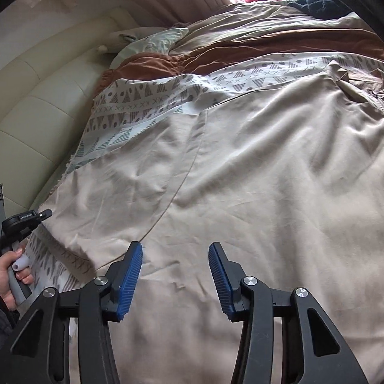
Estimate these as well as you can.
In camera coordinates, the pale pillow at (155, 42) has a depth of 57.6 centimeters.
In camera coordinates, the large beige jacket at (264, 177) has a depth of 17.0 centimeters.
In camera coordinates, point (310, 198) has a depth of 13.3 centimeters.
In camera coordinates, point (250, 267) has a depth of 12.3 centimeters.
In camera coordinates, point (316, 250) has a depth of 10.6 centimeters.
